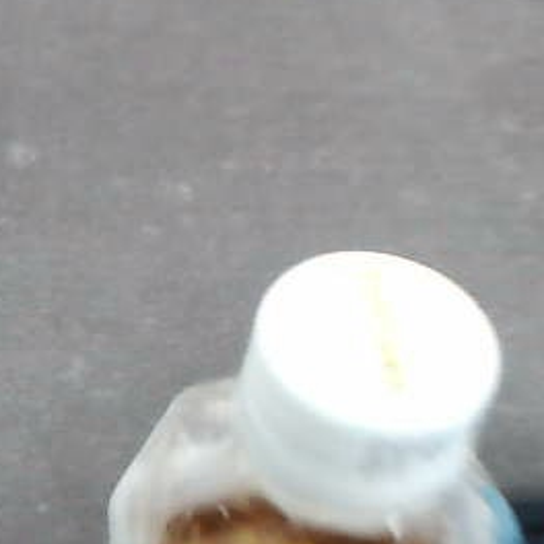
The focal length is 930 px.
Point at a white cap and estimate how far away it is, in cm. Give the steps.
Position in the image: (371, 361)
Edges: (320, 506), (410, 260)
Span in the image = sqrt((410 - 320)**2 + (506 - 260)**2) = 262 px
Actual span ~ 3.4 cm
Distance from the camera = focal length * actual span / span in the image = 930 * 3.4 / 262 = 12.1 cm
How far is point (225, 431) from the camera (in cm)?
12.0
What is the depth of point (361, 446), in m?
0.118
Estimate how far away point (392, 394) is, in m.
0.114
